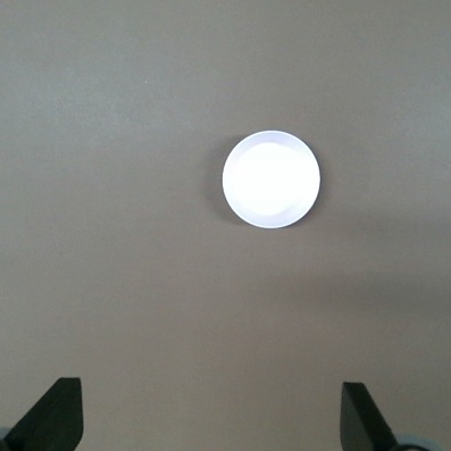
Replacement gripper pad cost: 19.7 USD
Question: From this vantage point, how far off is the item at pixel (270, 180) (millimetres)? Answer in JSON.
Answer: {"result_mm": 583}

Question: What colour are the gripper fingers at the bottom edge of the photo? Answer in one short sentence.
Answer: The gripper fingers are black.

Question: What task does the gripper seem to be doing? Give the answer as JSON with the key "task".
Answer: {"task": "unclear; possibly approaching a round dish to pick it up or place something in it"}

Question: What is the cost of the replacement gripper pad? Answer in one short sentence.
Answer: The replacement gripper pad costs 19.7 USD.

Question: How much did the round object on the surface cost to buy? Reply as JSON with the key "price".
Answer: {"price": "can't tell from the photo"}

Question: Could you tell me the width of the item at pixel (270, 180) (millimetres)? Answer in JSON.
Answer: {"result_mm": 124}

